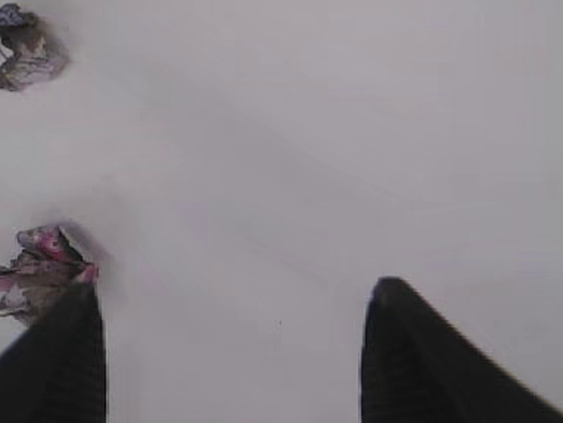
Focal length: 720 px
How much distance separates the camera from the point at x=417, y=283?
(A) 0.16 m
(B) 0.31 m
(C) 0.62 m
(D) 1.23 m
(B)
does the point at x=495, y=127 exceed 0.7 m in distance from the camera
(A) Yes
(B) No
(B)
What is the distance between the camera and the point at x=267, y=236?
(A) 0.54 m
(B) 0.30 m
(C) 0.17 m
(D) 0.09 m
(B)
Judging by depth only, is the point at x=475, y=404 nearer to the viewer than the point at x=394, y=84?
(A) Yes
(B) No
(A)
